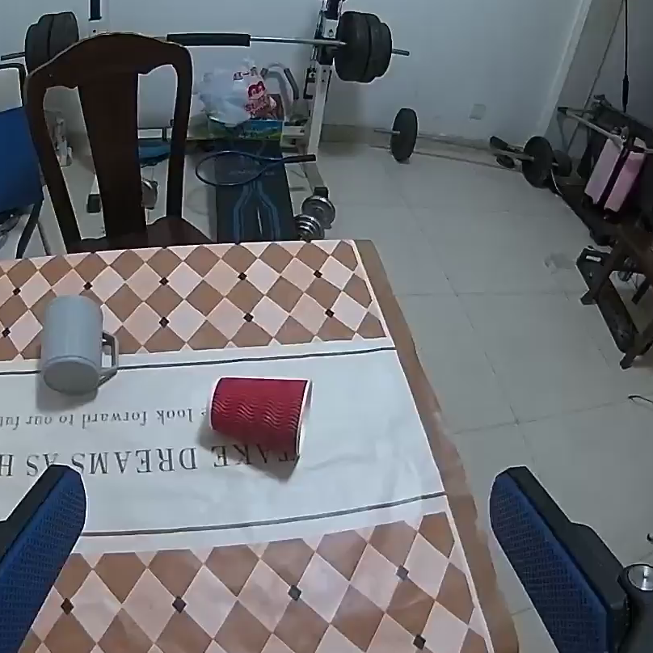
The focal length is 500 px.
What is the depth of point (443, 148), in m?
2.807
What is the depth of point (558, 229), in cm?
242.9
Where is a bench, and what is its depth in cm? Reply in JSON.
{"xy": [210, 629], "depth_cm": 44.2}
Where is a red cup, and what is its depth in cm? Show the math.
Pixel: (260, 413)
Endpoints: (210, 405), (304, 422)
Apparent span = sqrt((304 - 210)^2 + (422 - 405)^2) = 96 px
Actual span ≈ 11.1 cm
Depth = focal length * actual span / apparent span = 500 * 11.1 / 96 = 57.8 cm
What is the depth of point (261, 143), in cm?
218.8
